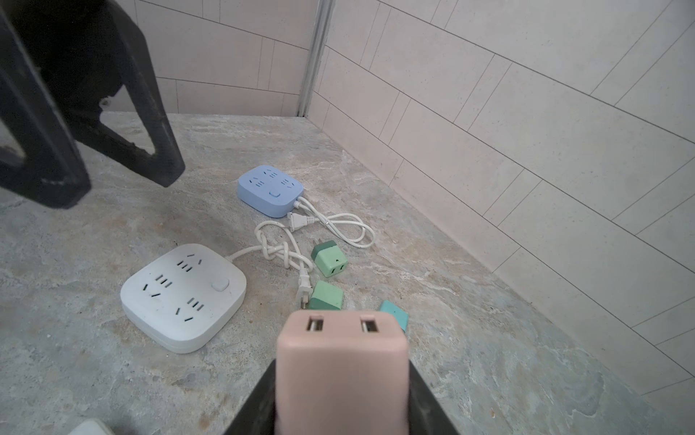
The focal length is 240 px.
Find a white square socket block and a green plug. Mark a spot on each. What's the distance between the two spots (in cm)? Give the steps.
White square socket block: pixel (182, 296), depth ≈ 25.1 cm
Green plug: pixel (329, 259), depth ≈ 36.7 cm
Offset across the image ≈ 15.1 cm
Depth offset = 36.7 − 25.1 = 11.6 cm
Distance = √(offset across the image² + depth offset²) = √(15.1² + 11.6²) = 19.0 cm
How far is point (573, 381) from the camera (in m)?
0.409
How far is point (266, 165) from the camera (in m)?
0.472
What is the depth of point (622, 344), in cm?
46.4
